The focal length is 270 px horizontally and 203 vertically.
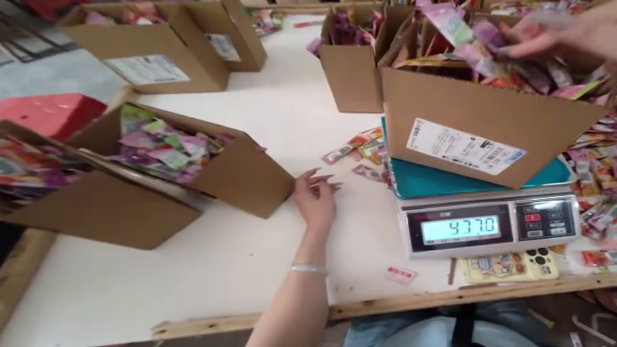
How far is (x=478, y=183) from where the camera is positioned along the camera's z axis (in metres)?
0.350

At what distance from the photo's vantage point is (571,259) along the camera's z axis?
1.021ft

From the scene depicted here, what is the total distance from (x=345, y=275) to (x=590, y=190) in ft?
1.558

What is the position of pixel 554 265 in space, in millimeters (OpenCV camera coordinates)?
(364, 184, 304)

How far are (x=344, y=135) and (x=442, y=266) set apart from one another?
447mm

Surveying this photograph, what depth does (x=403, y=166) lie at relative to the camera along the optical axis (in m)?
0.402

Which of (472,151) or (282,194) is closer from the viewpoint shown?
(472,151)

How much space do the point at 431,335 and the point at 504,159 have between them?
1.020 ft

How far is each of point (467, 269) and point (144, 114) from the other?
0.558 m

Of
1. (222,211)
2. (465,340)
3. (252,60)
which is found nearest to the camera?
(465,340)

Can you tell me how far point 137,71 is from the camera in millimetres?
777

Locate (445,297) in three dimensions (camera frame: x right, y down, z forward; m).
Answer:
(0.179, 0.226, 0.316)

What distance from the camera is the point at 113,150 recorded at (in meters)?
0.502

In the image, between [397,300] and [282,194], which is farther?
[282,194]

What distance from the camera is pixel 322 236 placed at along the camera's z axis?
1.395 ft

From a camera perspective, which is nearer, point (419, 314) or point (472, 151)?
point (472, 151)

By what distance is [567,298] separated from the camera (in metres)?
0.757

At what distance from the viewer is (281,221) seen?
1.703ft

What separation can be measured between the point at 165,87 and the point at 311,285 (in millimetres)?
719

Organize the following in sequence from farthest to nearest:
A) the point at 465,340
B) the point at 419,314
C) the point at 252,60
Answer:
the point at 252,60 > the point at 419,314 > the point at 465,340

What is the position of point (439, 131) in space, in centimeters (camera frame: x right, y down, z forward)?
(14.1, -6.4, 27.8)

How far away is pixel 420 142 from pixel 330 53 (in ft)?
1.062

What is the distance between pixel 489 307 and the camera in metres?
0.330
